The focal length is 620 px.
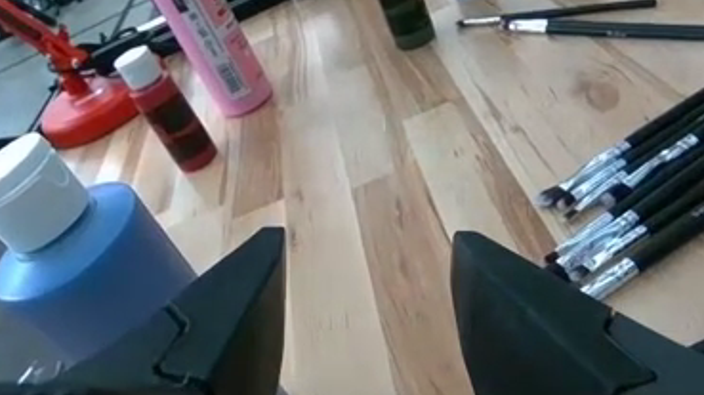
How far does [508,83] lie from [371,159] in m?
0.102

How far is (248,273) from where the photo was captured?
0.086 m

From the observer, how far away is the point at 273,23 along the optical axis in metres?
0.665

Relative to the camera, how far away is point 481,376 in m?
0.095

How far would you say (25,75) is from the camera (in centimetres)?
456.0

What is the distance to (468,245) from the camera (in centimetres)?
10.0

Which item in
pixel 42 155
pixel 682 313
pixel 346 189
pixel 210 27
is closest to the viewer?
pixel 42 155

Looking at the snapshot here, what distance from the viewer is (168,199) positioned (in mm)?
461

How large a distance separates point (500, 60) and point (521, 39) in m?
0.026

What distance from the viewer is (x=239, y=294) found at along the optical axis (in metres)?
0.079

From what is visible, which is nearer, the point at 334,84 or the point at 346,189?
the point at 346,189

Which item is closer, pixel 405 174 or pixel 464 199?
pixel 464 199

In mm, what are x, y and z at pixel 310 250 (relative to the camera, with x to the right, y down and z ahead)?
(-24, 30, 352)

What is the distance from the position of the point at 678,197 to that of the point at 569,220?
0.047 meters

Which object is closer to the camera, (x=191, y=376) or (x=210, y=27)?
(x=191, y=376)

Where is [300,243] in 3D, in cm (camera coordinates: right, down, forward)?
(-3.0, 2.6, 36.1)

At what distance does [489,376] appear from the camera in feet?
0.301

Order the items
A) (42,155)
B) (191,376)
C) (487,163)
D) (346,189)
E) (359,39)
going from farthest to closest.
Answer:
(359,39), (346,189), (487,163), (42,155), (191,376)

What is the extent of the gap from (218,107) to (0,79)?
508.5 centimetres

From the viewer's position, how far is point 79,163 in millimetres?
583

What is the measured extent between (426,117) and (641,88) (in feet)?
0.421

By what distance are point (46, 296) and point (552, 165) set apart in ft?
0.829

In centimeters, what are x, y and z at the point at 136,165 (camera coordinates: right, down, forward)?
(-18.9, -2.9, 53.2)
